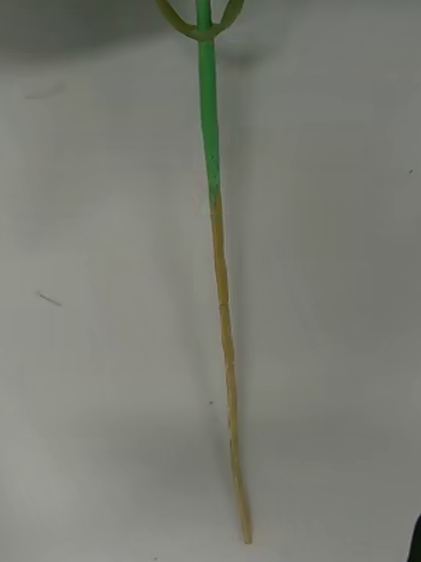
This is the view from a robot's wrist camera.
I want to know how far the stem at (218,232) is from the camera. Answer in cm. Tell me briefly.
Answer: It's about 14.2 centimeters away.
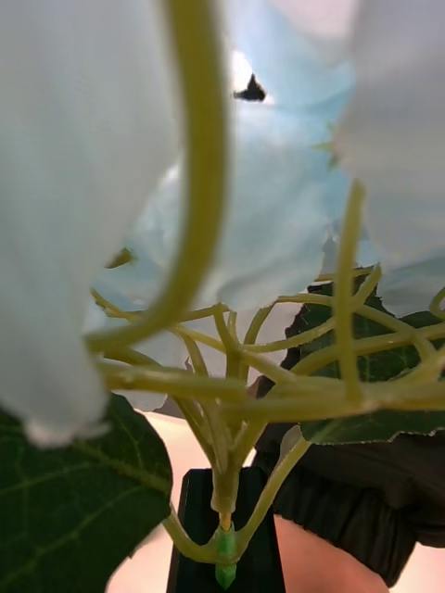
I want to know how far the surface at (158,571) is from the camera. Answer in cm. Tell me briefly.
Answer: It's about 36.5 centimeters away.
